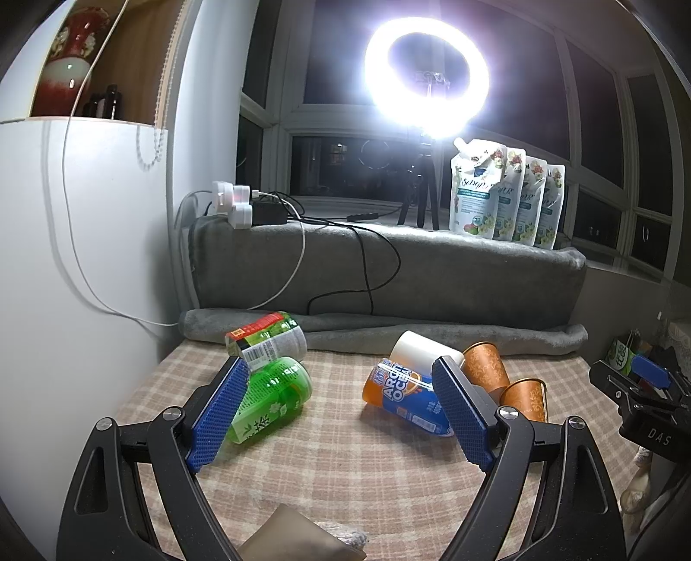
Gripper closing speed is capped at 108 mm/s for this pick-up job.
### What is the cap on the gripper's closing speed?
108 mm/s

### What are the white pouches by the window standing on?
The grey padded ledge

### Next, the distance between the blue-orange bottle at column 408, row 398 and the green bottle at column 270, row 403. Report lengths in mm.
155

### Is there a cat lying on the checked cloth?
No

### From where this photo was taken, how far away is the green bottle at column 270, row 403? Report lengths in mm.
261

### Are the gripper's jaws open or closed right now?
Open

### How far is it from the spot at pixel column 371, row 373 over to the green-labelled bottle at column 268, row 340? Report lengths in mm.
139

